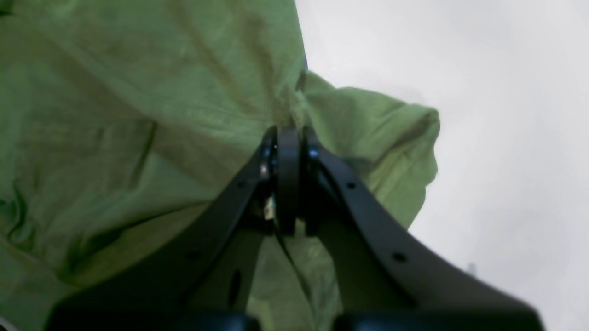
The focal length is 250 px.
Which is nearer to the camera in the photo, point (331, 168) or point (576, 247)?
point (331, 168)

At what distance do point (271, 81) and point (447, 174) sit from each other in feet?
0.358

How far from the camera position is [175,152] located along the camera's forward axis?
0.484 feet

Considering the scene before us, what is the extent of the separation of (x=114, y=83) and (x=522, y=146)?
22.9cm

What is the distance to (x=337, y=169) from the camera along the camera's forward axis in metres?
0.089

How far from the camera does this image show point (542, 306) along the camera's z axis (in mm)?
145

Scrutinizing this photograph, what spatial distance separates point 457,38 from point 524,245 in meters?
0.121

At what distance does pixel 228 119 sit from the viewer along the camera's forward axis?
5.52 inches

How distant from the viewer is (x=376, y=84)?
0.137 metres

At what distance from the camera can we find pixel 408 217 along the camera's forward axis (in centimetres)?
14.4

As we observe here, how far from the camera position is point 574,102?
127 millimetres

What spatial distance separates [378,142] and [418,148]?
0.025m

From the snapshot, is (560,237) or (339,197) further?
(560,237)

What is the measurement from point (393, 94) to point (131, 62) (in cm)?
14.8

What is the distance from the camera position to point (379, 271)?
0.183 feet

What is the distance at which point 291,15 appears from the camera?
0.446 feet

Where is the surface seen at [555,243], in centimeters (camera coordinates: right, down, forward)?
(14.6, 4.3, 13.9)

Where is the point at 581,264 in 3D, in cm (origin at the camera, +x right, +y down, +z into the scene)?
(16.1, 5.6, 13.8)

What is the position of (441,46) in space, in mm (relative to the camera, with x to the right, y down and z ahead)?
(76, -62, 131)

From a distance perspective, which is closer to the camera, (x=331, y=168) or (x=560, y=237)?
(x=331, y=168)
